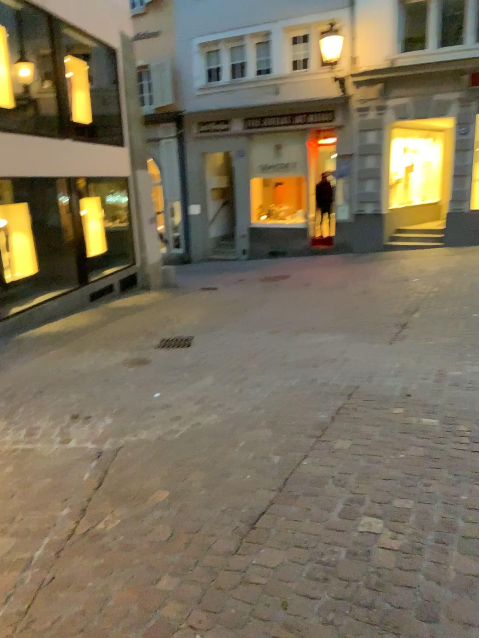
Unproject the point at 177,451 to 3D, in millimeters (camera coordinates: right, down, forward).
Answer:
(-364, 826, 3150)

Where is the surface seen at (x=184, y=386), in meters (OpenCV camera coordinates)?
(-0.44, 0.61, 4.36)

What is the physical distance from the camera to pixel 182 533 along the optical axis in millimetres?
2316

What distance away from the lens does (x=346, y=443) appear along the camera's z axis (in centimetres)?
298

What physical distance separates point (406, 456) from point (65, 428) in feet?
7.33

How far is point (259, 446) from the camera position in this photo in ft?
10.2

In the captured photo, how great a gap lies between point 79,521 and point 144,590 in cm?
65

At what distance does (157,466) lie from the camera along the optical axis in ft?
9.77

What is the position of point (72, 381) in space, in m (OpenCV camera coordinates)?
(-1.46, 0.61, 4.67)

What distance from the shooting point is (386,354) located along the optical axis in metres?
4.59

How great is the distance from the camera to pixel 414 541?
6.74 feet

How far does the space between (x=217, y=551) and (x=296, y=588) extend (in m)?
0.40

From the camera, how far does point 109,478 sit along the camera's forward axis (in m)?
2.88

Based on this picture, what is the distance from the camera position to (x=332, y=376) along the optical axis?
13.7 feet

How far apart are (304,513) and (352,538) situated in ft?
0.91

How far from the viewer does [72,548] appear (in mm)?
2293

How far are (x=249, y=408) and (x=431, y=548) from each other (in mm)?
1851
